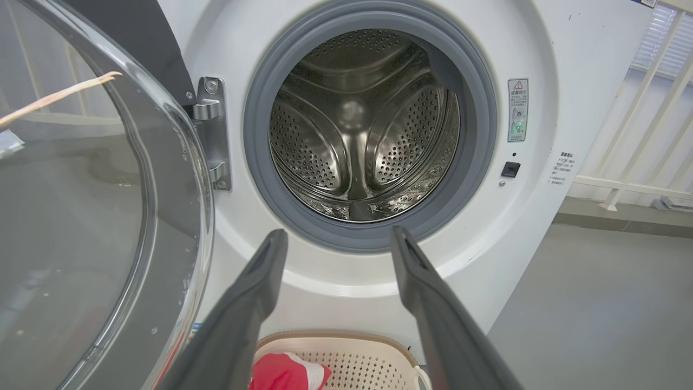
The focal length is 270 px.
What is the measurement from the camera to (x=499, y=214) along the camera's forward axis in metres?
0.39

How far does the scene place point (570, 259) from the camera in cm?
93.9

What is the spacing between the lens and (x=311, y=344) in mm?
452

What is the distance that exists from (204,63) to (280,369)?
39.8 cm

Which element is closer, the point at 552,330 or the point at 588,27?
the point at 588,27

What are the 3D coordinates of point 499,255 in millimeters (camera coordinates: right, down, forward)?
(235, 104, 405)

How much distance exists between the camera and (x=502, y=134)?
1.105 ft

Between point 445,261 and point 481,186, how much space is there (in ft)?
0.43

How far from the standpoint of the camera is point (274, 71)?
0.29 meters

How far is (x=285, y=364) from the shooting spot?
14.86 inches

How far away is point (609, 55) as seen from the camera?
11.12 inches

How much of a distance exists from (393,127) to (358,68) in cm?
15.5

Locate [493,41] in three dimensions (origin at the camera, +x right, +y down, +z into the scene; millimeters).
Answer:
(161, -159, 285)

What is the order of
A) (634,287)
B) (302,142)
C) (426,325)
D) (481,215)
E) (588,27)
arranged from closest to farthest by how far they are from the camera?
(426,325) < (588,27) < (481,215) < (302,142) < (634,287)

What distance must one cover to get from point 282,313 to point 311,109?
413 millimetres

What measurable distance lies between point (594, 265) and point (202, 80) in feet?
4.20

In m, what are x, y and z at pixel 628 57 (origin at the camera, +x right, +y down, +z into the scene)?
(0.322, -0.148, 0.284)

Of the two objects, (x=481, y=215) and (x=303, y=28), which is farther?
(x=481, y=215)

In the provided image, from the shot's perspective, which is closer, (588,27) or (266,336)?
(588,27)

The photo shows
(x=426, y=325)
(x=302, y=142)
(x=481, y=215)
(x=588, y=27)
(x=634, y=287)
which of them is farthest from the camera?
(x=634, y=287)

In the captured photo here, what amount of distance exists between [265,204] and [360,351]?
310 mm

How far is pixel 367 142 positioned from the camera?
640 millimetres

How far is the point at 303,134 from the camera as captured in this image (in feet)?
2.03
